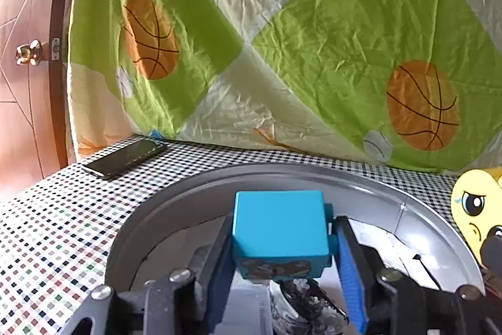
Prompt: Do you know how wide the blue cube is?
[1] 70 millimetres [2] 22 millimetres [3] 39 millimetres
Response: [3]

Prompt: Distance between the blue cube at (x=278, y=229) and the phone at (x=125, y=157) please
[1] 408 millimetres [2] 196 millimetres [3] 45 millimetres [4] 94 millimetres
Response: [1]

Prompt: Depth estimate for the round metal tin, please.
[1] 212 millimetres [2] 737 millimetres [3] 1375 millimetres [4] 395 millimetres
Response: [1]

